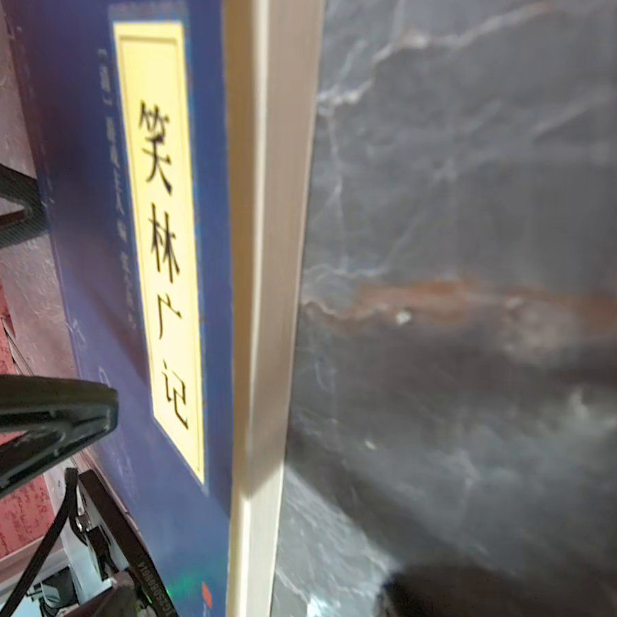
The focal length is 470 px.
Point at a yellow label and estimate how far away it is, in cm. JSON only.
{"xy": [149, 41], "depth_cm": 8.4}
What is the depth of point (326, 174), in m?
0.07
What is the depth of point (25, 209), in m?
0.18
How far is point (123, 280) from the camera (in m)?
0.13
